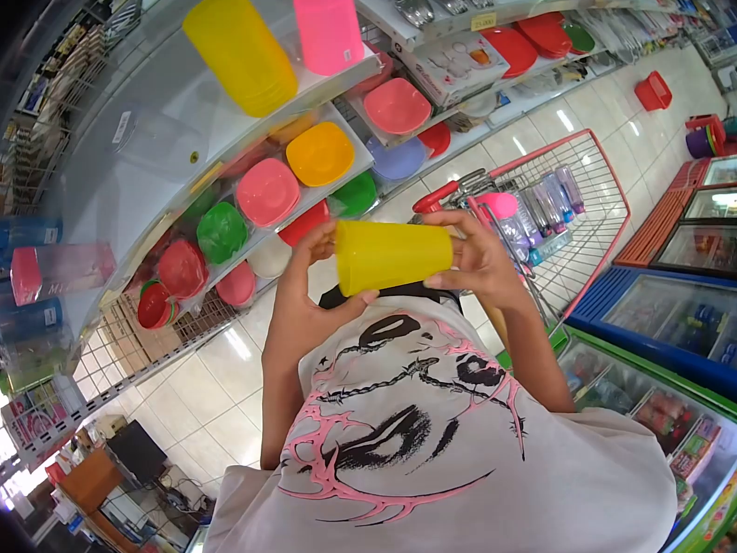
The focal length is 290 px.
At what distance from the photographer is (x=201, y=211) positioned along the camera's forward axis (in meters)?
0.686

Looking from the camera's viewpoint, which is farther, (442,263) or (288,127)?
(288,127)

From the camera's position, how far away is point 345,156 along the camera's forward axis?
69.3 centimetres

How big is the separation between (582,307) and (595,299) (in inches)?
3.55

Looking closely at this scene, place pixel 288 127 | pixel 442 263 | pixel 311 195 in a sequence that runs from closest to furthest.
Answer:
1. pixel 442 263
2. pixel 288 127
3. pixel 311 195

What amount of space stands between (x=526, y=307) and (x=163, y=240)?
2.818 feet

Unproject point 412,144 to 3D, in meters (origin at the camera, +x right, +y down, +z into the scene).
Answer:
(0.169, -0.519, 1.037)

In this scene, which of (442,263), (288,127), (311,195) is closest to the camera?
(442,263)

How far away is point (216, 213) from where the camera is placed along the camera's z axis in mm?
718

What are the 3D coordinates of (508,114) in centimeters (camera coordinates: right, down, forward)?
(68.9, -82.0, 115.2)

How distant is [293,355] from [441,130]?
3.674 feet

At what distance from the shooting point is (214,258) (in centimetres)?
71.1

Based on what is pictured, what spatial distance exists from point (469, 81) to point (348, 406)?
2.458 feet

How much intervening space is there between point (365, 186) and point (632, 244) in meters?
1.759

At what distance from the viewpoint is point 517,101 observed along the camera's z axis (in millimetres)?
1126

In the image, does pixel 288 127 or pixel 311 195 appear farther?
pixel 311 195

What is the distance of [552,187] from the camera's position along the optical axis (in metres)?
0.821

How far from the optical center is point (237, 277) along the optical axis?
1.245m

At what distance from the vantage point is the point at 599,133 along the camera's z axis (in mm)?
1355

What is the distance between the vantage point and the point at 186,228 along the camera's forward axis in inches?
26.93

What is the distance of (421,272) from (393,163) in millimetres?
823

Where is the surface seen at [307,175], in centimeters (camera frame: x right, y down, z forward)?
(-16.8, -27.3, 73.5)
